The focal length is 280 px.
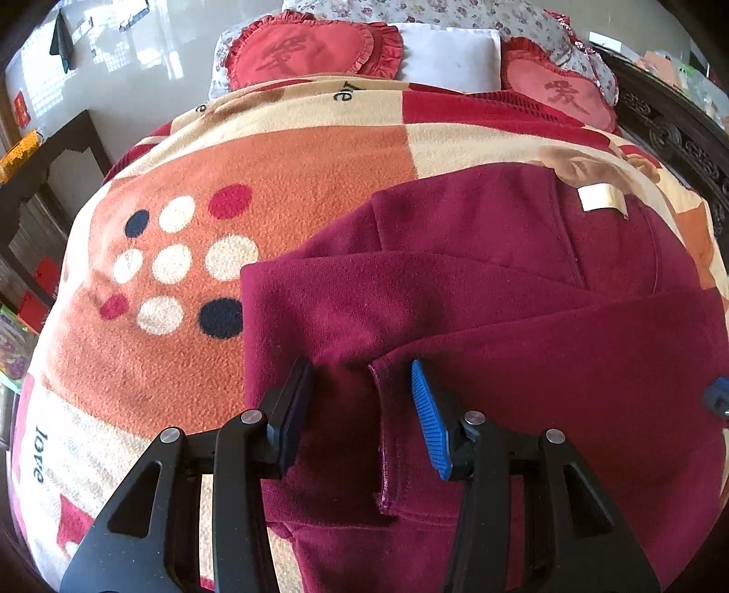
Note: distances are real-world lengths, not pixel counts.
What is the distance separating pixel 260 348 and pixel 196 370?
0.185ft

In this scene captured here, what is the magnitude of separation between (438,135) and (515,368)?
7.01 inches

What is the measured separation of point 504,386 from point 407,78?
60.7 cm

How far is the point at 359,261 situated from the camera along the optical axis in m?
0.12

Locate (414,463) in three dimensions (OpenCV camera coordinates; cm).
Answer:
(2.1, 6.3, 9.6)

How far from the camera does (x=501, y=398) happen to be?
10.5 centimetres

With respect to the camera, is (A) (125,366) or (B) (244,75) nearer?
(A) (125,366)

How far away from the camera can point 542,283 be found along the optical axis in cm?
11.9

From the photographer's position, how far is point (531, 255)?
12.4cm

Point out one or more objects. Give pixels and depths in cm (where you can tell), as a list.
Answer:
- white pillow (451, 50)
- white label (597, 196)
- maroon fleece garment (454, 283): 12.2 cm
- patterned blanket (274, 159): 18.2 cm

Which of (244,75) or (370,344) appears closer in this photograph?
(370,344)

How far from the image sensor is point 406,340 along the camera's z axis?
114mm

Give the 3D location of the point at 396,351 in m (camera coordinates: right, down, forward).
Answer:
(0.014, 0.020, 0.112)

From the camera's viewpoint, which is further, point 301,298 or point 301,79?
point 301,79

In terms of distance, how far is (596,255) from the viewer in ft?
0.41

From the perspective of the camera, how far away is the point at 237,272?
16.2cm

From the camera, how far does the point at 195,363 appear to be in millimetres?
141
